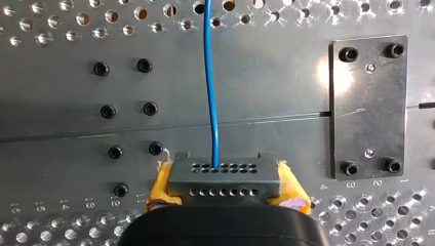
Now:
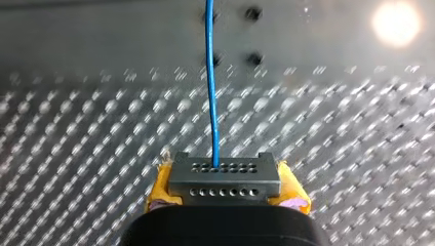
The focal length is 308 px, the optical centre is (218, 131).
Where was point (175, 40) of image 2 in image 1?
[82, 174]
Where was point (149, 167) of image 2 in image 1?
out of view
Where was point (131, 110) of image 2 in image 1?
[42, 239]
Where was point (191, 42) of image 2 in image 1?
[97, 175]
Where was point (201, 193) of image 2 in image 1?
moved
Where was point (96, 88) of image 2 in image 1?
[6, 220]
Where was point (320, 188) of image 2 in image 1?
out of view
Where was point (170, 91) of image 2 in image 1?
[80, 220]
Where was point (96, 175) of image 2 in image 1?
out of view
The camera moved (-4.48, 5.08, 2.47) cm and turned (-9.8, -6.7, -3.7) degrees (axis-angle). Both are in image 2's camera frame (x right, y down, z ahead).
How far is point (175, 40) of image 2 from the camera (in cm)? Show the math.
Match in image 1: (82, 174)
Lens distortion: small
With the camera's turn undone = (82, 174) rotated by (9.8, 6.7, 3.7) degrees = (123, 113)
Shift in y = 113 - 40 = 73 px
Pixels from centre = 113 - 131 = -18 px
Depth = (focal length * move down - pixels from centre * move ahead) / shift = (308 * 5.08 - (-18) * 2.47) / 73 = (1564.64 - (-44.46)) / 73 = 1609.1 / 73 = 22.0 cm
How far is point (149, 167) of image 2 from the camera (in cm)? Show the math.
Match in image 1: out of view, so can't triangulate
Depth by eye ~ 26.7 cm
